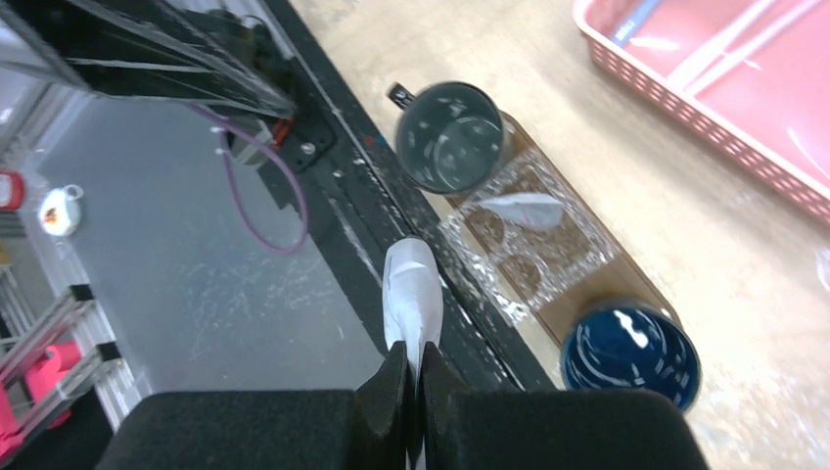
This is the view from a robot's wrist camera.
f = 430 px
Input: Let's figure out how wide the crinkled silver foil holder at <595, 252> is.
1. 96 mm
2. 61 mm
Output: 1. 96 mm
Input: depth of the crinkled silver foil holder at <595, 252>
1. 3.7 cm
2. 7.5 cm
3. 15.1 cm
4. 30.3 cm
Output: 4. 30.3 cm
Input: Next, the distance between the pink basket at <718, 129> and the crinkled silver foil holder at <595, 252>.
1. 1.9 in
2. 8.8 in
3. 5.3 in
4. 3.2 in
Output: 3. 5.3 in
